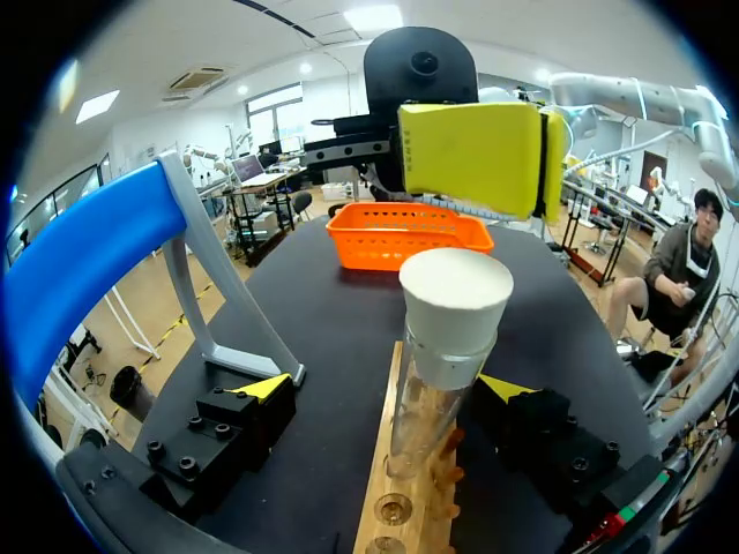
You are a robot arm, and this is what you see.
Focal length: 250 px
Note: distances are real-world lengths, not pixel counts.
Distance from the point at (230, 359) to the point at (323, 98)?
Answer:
562.3 centimetres
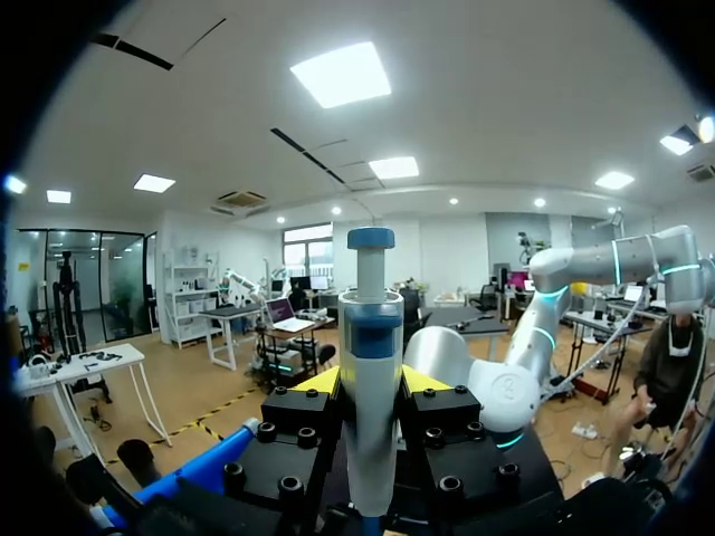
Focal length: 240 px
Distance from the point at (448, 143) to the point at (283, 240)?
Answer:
512.5 centimetres
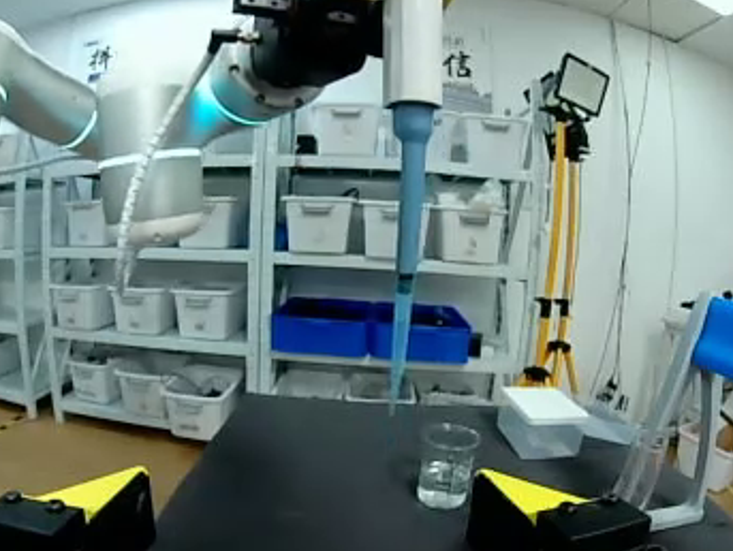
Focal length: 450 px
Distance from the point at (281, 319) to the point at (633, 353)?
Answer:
217.5 centimetres
